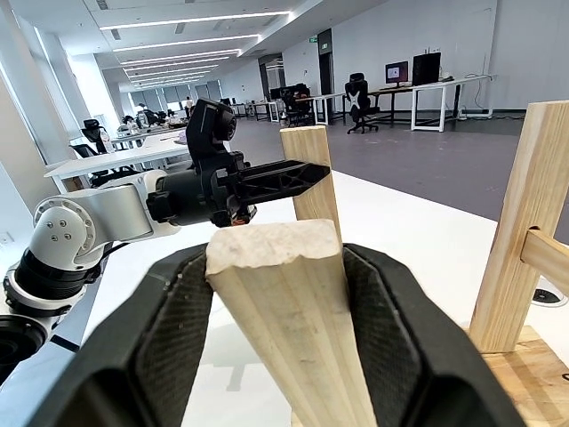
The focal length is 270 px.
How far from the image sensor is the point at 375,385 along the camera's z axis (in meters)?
0.069

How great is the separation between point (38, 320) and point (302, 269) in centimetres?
31.0

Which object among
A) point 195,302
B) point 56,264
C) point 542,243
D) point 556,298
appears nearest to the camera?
point 195,302

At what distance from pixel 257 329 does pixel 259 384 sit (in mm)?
213

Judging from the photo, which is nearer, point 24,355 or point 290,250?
point 290,250

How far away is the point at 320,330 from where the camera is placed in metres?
0.097

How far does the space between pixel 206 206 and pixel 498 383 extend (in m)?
0.215

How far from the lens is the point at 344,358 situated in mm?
105

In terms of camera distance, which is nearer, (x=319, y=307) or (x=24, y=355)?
(x=319, y=307)

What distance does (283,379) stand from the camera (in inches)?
4.61

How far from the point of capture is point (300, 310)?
0.302 feet

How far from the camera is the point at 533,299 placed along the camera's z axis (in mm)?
315

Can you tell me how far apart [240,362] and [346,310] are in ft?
0.820

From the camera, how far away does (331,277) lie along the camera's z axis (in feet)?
0.276

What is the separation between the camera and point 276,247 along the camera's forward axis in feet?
0.284

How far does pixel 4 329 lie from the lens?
0.787ft

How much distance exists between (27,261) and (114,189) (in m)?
0.111

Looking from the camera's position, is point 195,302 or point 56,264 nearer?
point 195,302

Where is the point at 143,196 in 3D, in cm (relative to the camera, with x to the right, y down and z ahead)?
(-12.3, -3.0, 23.7)

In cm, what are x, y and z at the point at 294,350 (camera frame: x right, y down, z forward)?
(0.4, 4.6, 10.4)

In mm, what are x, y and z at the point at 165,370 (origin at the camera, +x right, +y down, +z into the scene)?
(-27, 32, 61)

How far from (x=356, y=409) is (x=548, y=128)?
0.717ft

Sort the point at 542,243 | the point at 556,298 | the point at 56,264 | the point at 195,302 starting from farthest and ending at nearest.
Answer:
the point at 556,298 → the point at 56,264 → the point at 542,243 → the point at 195,302
